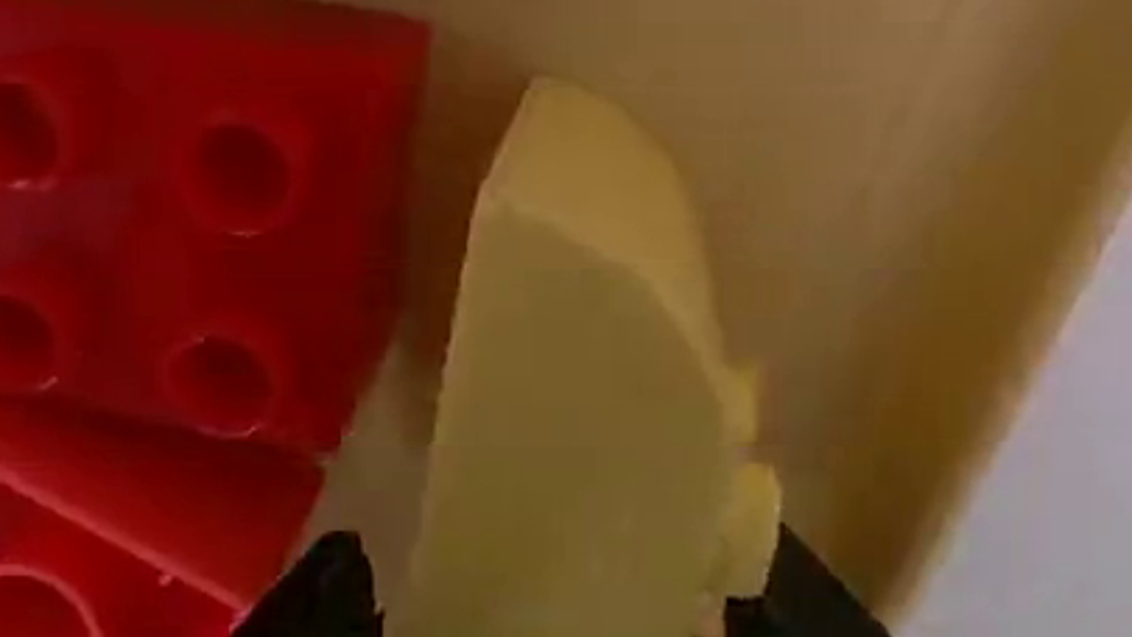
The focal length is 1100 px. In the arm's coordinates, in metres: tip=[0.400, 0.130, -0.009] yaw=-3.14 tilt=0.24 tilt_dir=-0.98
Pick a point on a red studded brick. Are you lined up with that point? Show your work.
Red studded brick: pixel (20, 174)
Going straight down, the gripper lands at: (549, 579)
Error right in the picture ≈ -0.036 m
Error up in the picture ≈ 0.038 m
Picture right, in the arm's axes = (cos(yaw), sin(yaw)) = (cos(-3.14), sin(-3.14)) = (-1.000, -0.002)
Picture up, in the arm's axes = (-sin(yaw), cos(yaw)) = (0.002, -1.000)
Move = error right × picture right + error up × picture up = -0.036 × (-1.000, -0.002) + 0.038 × (0.002, -1.000) = (0.036, -0.038) m
Goal = tip + move = (0.400, 0.130) + (0.036, -0.038) = (0.436, 0.092) m
Distance to move = √(0.036² + (-0.038)²) = 0.052 m
Lined up (within 0.02 m)? 0.052 ≥ 0.02, so no
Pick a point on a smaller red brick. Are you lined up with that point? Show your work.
Smaller red brick: pixel (48, 604)
Going straight down, the gripper lands at: (549, 579)
Error right in the picture ≈ -0.041 m
Error up in the picture ≈ -0.001 m
Picture right, in the arm's axes = (cos(yaw), sin(yaw)) = (cos(-3.14), sin(-3.14)) = (-1.000, -0.002)
Picture up, in the arm's axes = (-sin(yaw), cos(yaw)) = (0.002, -1.000)
Move = error right × picture right + error up × picture up = -0.041 × (-1.000, -0.002) + (-0.001) × (0.002, -1.000) = (0.041, 0.001) m
Goal = tip + move = (0.400, 0.130) + (0.041, 0.001) = (0.441, 0.131) m
Distance to move = √(0.041² + 0.001²) = 0.041 m
Lined up (within 0.02 m)? 0.041 ≥ 0.02, so no
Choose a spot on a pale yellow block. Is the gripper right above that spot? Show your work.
Pale yellow block: pixel (577, 454)
Going straight down, the gripper lands at: (549, 579)
Error right in the picture ≈ 0.005 m
Error up in the picture ≈ 0.021 m
Picture right, in the arm's axes = (cos(yaw), sin(yaw)) = (cos(-3.14), sin(-3.14)) = (-1.000, -0.002)
Picture up, in the arm's axes = (-sin(yaw), cos(yaw)) = (0.002, -1.000)
Move = error right × picture right + error up × picture up = 0.005 × (-1.000, -0.002) + 0.021 × (0.002, -1.000) = (-0.005, -0.021) m
Goal = tip + move = (0.400, 0.130) + (-0.005, -0.021) = (0.395, 0.109) m
Distance to move = √((-0.005)² + (-0.021)²) = 0.022 m
Lined up (within 0.02 m)? 0.022 ≥ 0.02, so no
